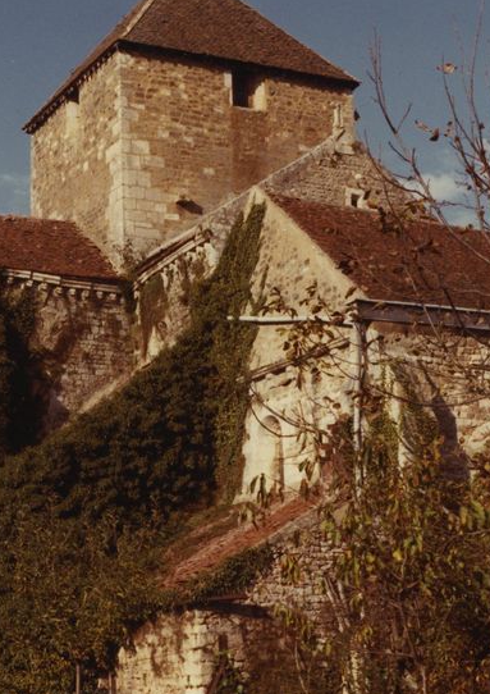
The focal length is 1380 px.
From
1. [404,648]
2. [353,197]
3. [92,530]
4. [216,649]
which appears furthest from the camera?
[353,197]

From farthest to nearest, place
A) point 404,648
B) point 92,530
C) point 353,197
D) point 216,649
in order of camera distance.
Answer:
point 353,197 > point 92,530 > point 216,649 > point 404,648

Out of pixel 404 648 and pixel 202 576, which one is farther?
pixel 202 576

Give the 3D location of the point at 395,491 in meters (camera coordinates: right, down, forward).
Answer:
(1.45, 1.38, 13.25)

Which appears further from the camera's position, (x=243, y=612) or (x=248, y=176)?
(x=248, y=176)

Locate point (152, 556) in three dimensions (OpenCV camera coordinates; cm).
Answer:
(-138, 313, 2060)

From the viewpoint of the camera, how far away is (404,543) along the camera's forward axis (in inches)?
480

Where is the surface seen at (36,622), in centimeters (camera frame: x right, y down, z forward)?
(-303, 401, 1997)

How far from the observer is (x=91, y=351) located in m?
26.8

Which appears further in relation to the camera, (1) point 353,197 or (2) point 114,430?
(1) point 353,197

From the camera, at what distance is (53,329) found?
26.5 metres

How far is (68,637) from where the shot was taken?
1929cm

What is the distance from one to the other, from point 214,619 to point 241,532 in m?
2.11

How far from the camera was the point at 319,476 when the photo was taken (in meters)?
19.2

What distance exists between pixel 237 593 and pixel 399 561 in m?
5.79

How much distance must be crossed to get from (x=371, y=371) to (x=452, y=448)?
1645mm

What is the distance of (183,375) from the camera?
23173mm

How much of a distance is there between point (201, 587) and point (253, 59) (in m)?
15.0

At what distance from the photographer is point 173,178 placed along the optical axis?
28.6m

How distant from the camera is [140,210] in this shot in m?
28.2

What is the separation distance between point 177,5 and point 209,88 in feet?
8.11

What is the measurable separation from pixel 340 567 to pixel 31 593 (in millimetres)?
8957

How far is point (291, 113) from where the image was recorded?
30.0 metres
